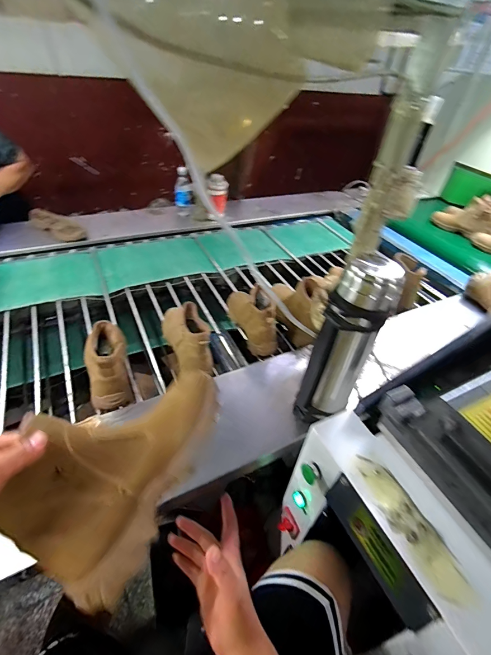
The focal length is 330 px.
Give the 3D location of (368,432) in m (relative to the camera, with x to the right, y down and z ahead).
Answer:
(0.224, 0.190, 0.607)

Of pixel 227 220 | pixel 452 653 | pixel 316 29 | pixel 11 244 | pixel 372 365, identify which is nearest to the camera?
pixel 316 29

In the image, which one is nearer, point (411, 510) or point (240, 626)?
point (240, 626)

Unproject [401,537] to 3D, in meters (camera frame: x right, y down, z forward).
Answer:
(0.229, 0.305, 0.490)

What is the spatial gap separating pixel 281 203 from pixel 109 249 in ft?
2.96

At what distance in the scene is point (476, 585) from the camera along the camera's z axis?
17.77 inches

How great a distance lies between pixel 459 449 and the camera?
0.46 m

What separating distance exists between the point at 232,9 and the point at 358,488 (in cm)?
64.6

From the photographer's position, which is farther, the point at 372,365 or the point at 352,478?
the point at 372,365

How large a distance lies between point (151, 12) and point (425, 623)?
0.78 m

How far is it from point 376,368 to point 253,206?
1.11 m

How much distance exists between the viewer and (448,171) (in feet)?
6.33

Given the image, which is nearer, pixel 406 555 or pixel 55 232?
pixel 406 555

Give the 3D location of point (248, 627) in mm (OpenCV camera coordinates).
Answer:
(3, 305, 349)

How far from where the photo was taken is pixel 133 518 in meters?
0.36

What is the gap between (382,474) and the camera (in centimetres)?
55.9

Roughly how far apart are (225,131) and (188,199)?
1.11 meters

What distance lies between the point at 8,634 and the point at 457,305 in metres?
1.78

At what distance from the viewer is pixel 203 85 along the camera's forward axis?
359 millimetres

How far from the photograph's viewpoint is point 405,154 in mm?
582

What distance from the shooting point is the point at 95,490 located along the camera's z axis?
36.3 cm

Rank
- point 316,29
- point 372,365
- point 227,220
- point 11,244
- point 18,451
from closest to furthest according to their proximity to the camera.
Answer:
point 18,451 < point 316,29 < point 372,365 < point 11,244 < point 227,220

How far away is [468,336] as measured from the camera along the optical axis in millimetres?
653
